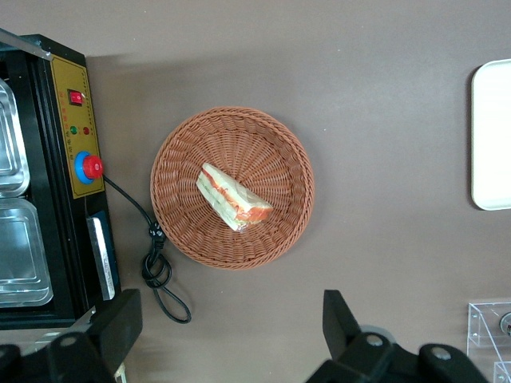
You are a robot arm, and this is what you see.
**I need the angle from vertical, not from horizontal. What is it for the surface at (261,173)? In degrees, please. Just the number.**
89

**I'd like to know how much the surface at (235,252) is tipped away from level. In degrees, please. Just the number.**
53

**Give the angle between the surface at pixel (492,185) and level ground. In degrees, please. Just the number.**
1

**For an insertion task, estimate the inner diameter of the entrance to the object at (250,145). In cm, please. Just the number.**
27.2

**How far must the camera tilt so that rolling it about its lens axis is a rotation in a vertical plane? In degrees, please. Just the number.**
80

